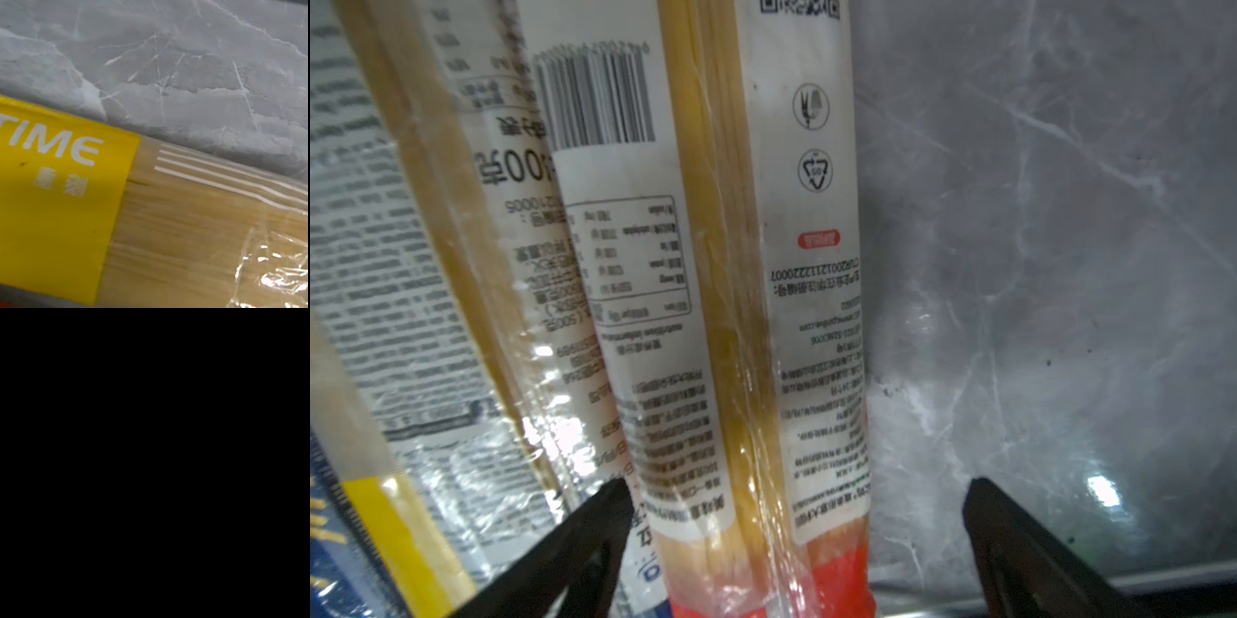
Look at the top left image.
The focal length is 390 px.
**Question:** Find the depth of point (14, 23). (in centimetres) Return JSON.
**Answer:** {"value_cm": 24.9}

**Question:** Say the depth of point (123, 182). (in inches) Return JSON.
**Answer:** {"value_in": 7.1}

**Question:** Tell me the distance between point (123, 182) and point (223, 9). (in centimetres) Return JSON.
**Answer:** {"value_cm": 16.2}

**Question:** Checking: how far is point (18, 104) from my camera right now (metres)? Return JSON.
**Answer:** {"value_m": 0.201}

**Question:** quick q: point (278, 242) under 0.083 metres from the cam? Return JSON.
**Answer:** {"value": false}

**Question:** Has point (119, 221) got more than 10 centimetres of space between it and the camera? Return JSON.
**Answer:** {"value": true}

